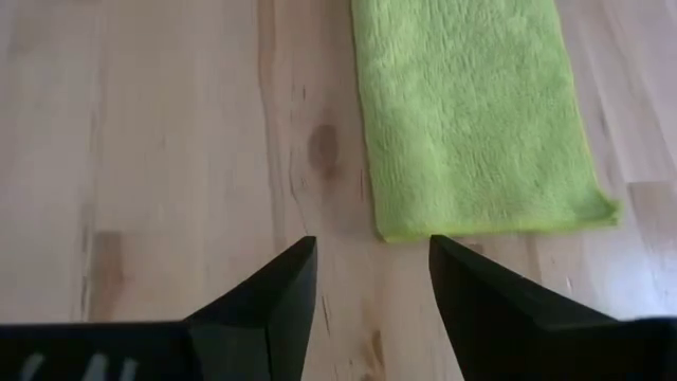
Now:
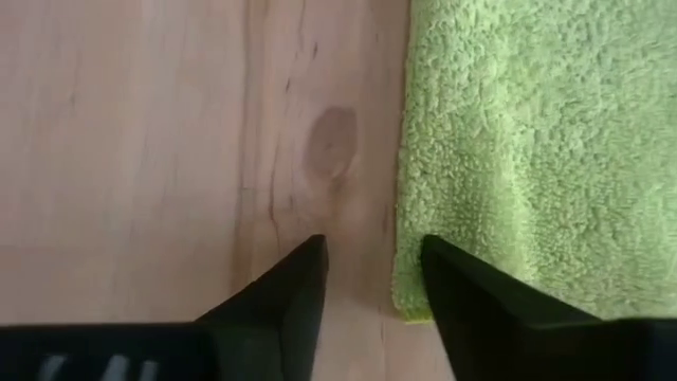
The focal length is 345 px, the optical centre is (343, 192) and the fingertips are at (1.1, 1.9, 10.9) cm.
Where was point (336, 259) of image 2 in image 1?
[336, 215]
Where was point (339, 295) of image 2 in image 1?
[340, 236]
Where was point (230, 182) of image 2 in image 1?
[264, 179]
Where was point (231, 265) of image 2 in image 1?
[272, 227]
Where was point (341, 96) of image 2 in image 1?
[324, 119]
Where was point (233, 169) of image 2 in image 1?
[266, 171]
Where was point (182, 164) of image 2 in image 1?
[236, 173]
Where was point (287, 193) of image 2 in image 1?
[300, 179]
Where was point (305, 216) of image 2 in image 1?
[314, 191]
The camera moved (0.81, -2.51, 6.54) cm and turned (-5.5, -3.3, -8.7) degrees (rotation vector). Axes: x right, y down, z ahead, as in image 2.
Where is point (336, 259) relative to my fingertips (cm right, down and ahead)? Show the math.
Match in image 1: (336, 215)
Lens distortion: small
With the camera's turn undone = (336, 215) rotated by (5.5, 3.3, 8.7) degrees = (355, 182)
Parallax in y = 182 - 259 = -77 px
Pixels from centre = 182 - 192 = -10 px
Depth = (focal length * move down - pixels from centre * move ahead) / parallax = (345 * (-2.51) - (-10) * 6.54) / (-77) = (-865.95 - (-65.4)) / (-77) = -800.55 / (-77) = 10.4 cm
Right of the camera = (x - centre x) * depth / focal length = (336 - 343) * 10.4 / 345 = -0.2 cm
Down from the camera = (y - centre y) * depth / focal length = (259 - 192) * 10.4 / 345 = 2.0 cm
Offset = (right, down, depth) - fingertips = (-0.2, 2.0, 10.4) - (1.1, 1.9, 10.9) = (-1.3, 0.1, -0.5) cm
Between the fingers? yes
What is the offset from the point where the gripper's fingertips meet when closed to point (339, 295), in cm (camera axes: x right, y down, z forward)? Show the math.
Match in image 1: (340, 236)
Lens distortion: small
With the camera's turn undone = (340, 236) rotated by (5.5, 3.3, 8.7) degrees = (356, 203)
Parallax in y = 203 - 295 = -92 px
Pixels from centre = 203 - 192 = 11 px
Depth = (focal length * move down - pixels from centre * move ahead) / parallax = (345 * (-2.51) - 11 * 6.54) / (-92) = (-865.95 - 71.94) / (-92) = -937.89 / (-92) = 10.2 cm
Right of the camera = (x - centre x) * depth / focal length = (339 - 343) * 10.2 / 345 = -0.1 cm
Down from the camera = (y - centre y) * depth / focal length = (295 - 192) * 10.2 / 345 = 3.0 cm
Offset = (right, down, depth) - fingertips = (-0.1, 3.0, 10.2) - (1.1, 1.9, 10.9) = (-1.2, 1.1, -0.7) cm
Between the fingers? yes
